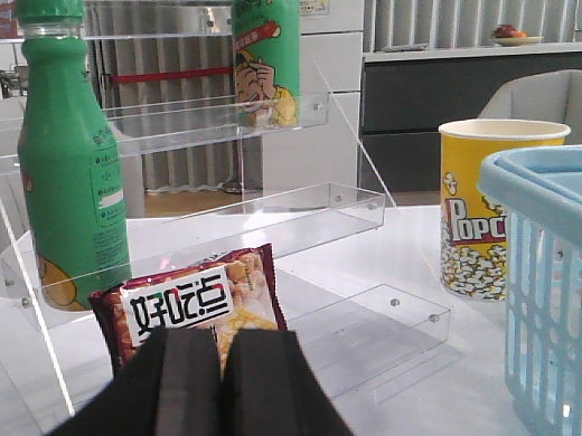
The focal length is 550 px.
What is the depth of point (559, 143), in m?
0.526
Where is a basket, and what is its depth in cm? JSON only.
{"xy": [535, 181], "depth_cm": 32.4}
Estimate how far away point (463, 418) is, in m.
0.413
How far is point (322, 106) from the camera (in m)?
0.562
